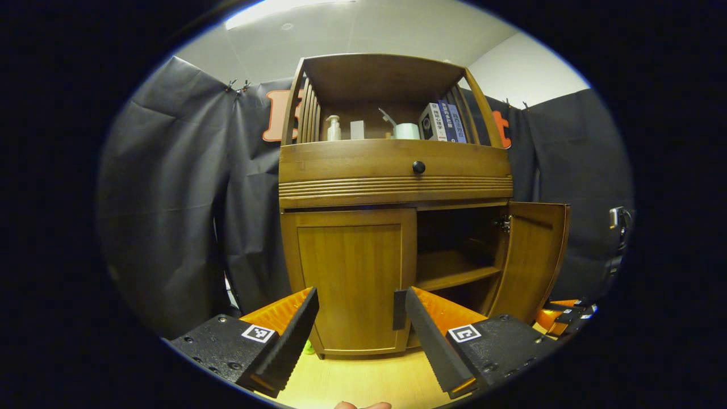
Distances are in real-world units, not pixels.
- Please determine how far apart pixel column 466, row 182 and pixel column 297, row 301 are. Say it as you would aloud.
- thirty-eight centimetres
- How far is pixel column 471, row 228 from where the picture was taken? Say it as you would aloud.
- fifty-three centimetres
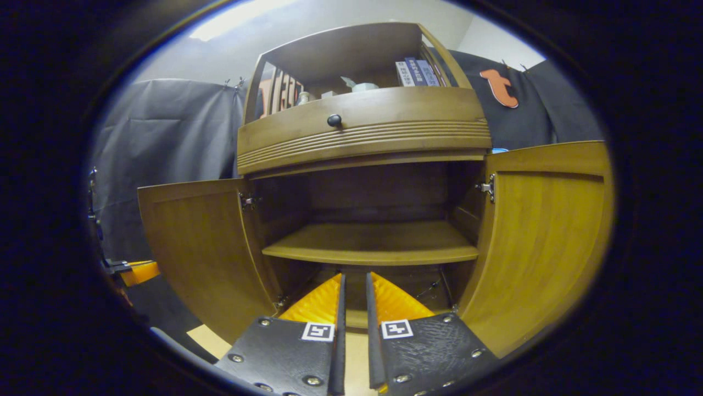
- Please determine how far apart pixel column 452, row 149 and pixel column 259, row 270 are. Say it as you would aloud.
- fifty-four centimetres
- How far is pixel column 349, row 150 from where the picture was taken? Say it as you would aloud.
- twenty-eight centimetres
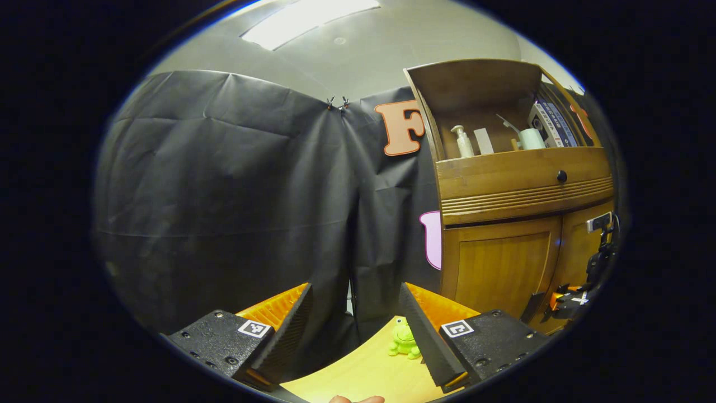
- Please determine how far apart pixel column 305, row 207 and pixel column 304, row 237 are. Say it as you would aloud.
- eleven centimetres
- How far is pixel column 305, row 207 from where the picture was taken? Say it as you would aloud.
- fifty-nine centimetres
